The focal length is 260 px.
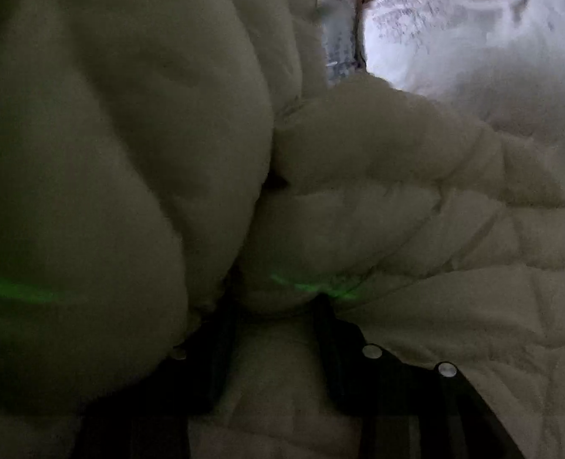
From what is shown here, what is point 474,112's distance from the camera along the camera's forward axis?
0.21 metres

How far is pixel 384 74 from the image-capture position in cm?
24.4

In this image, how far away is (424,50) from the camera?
200 mm

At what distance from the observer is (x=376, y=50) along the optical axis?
0.24 metres

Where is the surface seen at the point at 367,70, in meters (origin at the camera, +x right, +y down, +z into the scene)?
(0.104, -0.194, 0.261)

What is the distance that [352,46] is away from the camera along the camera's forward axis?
0.26 metres

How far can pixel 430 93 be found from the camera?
0.739 feet

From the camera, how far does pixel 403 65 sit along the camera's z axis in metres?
0.22

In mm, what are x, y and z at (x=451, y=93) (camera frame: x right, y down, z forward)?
(187, -152, 212)

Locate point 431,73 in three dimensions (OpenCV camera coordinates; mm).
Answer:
(163, -172, 211)

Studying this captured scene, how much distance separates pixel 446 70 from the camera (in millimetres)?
199

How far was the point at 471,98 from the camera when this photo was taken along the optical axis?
202mm
